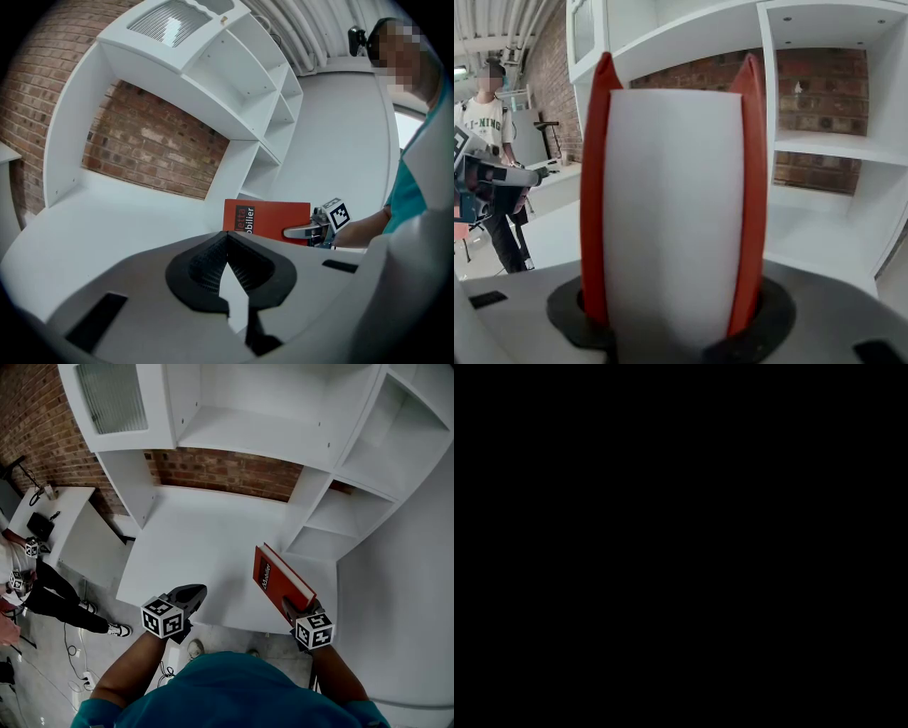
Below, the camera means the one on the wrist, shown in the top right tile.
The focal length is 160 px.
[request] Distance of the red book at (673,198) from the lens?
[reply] 7 centimetres.
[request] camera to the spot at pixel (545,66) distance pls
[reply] 136 centimetres or so.
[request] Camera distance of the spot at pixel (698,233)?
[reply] The depth is 7 centimetres.
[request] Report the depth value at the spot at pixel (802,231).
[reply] I'd say 39 centimetres.
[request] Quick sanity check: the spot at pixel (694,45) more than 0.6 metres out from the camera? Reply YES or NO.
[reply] NO
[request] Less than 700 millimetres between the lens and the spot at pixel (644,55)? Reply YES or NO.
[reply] YES
